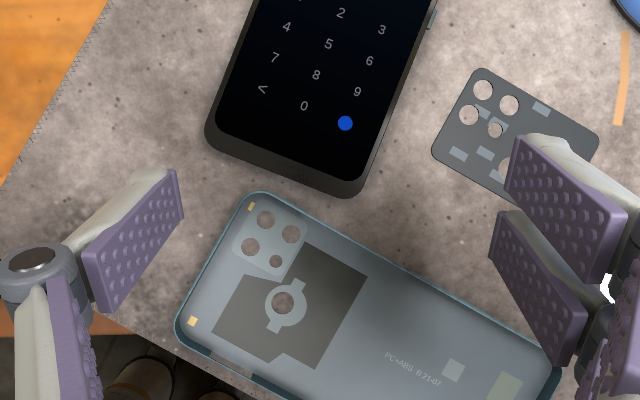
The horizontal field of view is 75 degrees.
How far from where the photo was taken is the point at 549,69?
7.47 inches

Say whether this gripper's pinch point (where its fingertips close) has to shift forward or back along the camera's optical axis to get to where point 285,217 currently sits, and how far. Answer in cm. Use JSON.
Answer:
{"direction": "forward", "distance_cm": 5.5}

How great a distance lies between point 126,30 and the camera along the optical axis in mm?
181

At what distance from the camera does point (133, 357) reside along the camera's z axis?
94.5 cm

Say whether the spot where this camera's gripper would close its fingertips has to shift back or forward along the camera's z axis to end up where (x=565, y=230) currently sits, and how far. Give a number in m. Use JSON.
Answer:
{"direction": "back", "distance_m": 0.034}

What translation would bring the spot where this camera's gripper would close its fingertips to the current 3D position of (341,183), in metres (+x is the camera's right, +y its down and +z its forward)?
(0.004, -0.009, 0.050)

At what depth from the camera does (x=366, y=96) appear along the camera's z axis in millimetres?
180

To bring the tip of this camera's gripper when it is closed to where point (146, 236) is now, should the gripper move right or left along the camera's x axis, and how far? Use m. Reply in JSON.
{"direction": "left", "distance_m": 0.054}

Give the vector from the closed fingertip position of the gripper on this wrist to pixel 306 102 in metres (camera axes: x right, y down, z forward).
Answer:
(-0.011, -0.044, 0.048)

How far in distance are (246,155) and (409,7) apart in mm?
95

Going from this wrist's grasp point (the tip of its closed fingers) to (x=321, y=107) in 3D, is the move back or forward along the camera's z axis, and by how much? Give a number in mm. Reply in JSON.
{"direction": "forward", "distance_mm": 49}

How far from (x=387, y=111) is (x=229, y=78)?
69 mm

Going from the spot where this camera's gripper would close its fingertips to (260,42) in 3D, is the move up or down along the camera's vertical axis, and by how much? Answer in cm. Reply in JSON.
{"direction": "up", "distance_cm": 6.9}

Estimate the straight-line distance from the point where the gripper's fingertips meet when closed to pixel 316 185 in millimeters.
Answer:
51

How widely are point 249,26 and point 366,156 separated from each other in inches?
2.94

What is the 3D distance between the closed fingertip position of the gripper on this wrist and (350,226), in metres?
0.059

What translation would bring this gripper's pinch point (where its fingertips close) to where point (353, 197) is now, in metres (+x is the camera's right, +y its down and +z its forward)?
(0.010, -0.003, 0.057)

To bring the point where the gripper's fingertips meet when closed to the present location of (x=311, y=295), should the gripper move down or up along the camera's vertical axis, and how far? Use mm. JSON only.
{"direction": "down", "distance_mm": 41}

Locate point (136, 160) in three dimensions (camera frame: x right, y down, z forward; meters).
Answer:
(-0.081, -0.017, 0.183)

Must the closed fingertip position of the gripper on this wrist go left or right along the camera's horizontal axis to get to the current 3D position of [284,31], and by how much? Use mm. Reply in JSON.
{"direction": "left", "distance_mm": 21}
